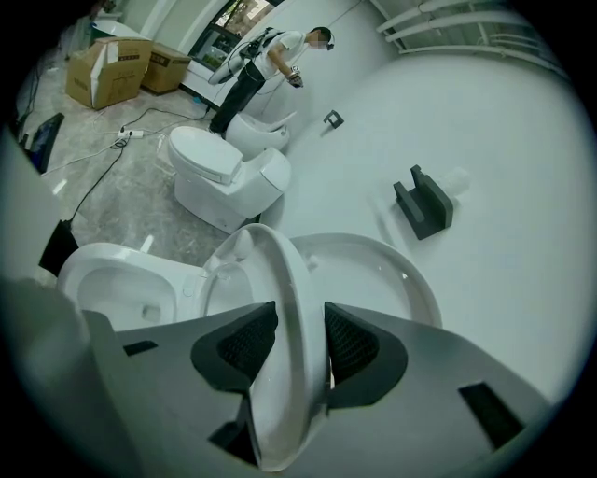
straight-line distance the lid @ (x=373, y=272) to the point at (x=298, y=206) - 27 inches
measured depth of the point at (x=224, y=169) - 25 inches
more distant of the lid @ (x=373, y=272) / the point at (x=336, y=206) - the point at (x=336, y=206)
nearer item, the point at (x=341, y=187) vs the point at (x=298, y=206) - the point at (x=341, y=187)
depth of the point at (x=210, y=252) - 34 inches
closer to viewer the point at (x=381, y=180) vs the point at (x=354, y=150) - the point at (x=381, y=180)
